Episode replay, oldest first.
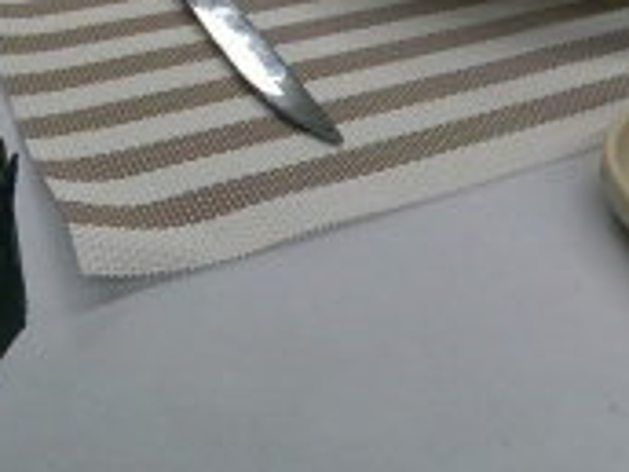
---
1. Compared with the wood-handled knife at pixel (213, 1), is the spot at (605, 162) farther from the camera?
no
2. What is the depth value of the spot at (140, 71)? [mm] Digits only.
236
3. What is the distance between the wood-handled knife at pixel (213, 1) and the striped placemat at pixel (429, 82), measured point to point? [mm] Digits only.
80
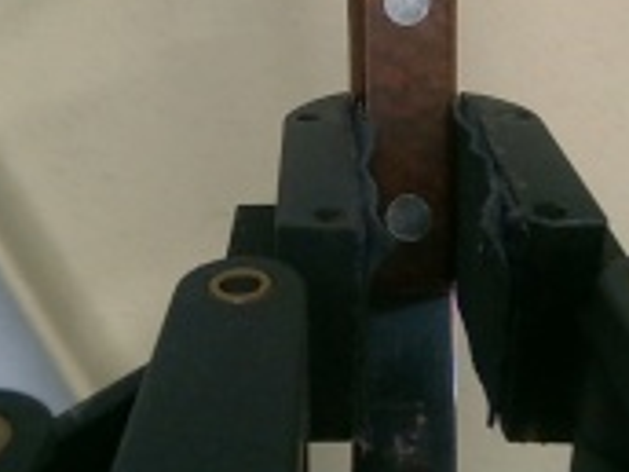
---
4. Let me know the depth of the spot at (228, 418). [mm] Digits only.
57
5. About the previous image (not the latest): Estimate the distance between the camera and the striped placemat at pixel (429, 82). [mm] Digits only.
240
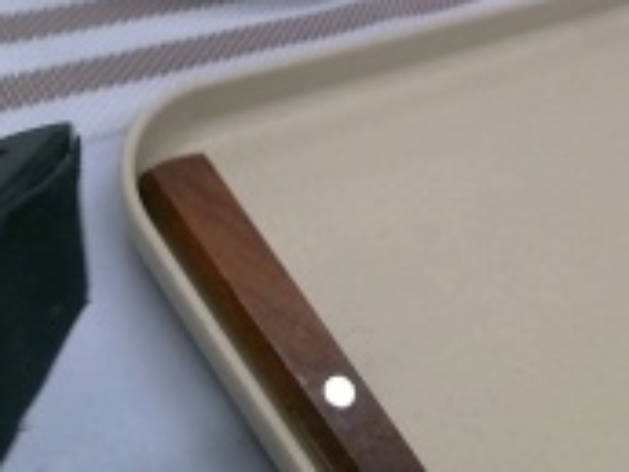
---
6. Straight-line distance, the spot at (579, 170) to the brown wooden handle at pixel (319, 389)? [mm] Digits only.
119
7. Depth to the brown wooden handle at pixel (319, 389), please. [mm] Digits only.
146
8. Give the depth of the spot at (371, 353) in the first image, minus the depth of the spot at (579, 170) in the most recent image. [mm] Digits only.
-57
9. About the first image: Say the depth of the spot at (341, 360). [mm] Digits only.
168
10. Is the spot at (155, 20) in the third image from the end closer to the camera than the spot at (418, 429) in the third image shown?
no
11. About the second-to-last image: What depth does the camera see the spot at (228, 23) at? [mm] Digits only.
148
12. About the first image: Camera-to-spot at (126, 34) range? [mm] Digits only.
251
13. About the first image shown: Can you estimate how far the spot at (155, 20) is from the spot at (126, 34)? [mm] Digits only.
14
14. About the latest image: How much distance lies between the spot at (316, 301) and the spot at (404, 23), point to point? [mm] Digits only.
118
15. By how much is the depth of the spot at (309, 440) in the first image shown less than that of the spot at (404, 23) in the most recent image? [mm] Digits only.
98
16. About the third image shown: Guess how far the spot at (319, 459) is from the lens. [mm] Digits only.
144
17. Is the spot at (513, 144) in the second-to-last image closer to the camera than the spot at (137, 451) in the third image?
yes
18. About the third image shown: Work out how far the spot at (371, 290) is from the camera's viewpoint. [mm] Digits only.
180
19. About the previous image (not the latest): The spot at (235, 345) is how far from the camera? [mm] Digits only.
65
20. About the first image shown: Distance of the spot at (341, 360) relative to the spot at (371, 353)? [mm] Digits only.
6
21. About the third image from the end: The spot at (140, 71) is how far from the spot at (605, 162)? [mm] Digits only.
135
